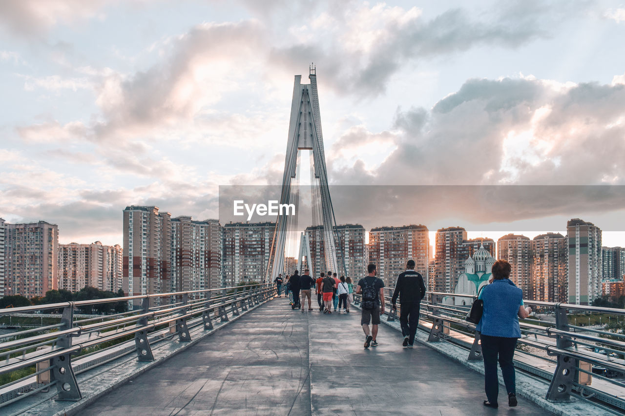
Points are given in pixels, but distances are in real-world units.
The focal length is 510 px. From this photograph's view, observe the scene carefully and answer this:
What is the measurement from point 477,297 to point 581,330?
1.15 m

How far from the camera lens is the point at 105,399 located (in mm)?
5238

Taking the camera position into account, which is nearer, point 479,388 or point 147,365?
point 479,388

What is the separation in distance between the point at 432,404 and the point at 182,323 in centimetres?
584

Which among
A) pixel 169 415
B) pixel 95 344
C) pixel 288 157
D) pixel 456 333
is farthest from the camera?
pixel 288 157

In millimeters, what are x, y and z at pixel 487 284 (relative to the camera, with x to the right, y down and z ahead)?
(1782, 780, 5238)

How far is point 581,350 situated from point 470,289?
6401 cm

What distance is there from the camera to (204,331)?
1154 centimetres

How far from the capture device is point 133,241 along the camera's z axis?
244 ft

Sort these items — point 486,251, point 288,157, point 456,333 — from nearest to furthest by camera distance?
point 456,333 < point 288,157 < point 486,251

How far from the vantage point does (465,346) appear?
28.7 ft

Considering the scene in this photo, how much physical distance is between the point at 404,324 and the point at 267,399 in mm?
4817

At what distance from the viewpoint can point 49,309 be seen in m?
4.75

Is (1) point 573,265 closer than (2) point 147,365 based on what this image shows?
No

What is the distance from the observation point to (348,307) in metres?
19.9

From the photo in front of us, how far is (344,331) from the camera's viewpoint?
12.4 m

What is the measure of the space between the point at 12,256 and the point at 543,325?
86544 mm

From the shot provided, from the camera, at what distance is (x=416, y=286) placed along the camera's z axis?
30.6ft

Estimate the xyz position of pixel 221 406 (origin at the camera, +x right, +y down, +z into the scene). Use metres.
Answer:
(-0.88, 1.93, 5.00)

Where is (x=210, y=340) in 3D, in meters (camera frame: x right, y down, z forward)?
(-2.07, 2.69, 10.45)

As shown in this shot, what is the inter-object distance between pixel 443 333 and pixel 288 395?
16.6 feet

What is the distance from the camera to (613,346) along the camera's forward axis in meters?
4.55

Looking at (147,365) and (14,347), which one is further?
(147,365)
